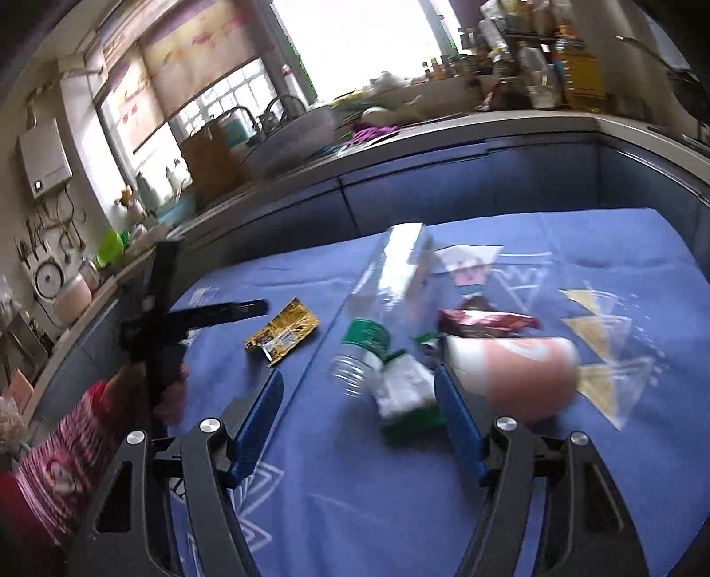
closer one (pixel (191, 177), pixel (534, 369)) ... Pixel (534, 369).
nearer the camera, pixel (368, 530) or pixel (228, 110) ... Pixel (368, 530).
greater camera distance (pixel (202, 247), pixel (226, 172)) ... Pixel (226, 172).
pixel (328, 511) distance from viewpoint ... 0.165 metres.
